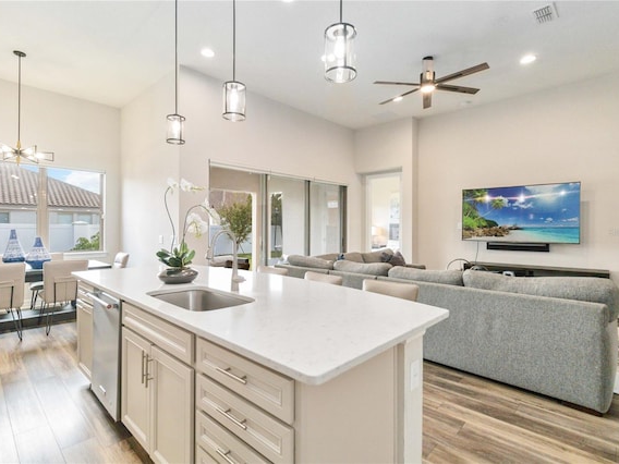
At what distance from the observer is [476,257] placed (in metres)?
5.93

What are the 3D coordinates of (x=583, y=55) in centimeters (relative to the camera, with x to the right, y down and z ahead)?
(348, -225, 422)

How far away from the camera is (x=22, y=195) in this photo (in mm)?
4944

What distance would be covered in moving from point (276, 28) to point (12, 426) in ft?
13.7

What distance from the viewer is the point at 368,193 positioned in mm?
7451

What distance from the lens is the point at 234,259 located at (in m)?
2.17

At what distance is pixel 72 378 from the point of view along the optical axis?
2.69m

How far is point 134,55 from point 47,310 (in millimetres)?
3494

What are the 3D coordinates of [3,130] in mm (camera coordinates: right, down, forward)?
(-4542, -1511, 4616)

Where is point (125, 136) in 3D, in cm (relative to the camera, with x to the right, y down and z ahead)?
(-329, -170, 563)

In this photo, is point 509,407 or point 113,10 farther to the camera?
point 113,10

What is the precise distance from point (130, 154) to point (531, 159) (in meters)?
6.79

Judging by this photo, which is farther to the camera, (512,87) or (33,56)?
(512,87)

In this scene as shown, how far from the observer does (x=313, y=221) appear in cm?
666

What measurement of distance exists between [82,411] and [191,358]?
1.59 m

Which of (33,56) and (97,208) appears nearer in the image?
(33,56)

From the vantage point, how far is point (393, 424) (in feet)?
4.30

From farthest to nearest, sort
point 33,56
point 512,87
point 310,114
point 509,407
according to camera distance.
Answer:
point 310,114
point 512,87
point 33,56
point 509,407

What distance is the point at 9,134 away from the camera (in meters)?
4.66

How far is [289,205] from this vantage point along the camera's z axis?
6.13 m

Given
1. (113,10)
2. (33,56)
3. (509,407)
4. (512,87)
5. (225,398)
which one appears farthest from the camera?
(512,87)

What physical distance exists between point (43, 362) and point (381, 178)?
6.49 meters

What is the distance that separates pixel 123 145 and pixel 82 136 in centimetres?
63
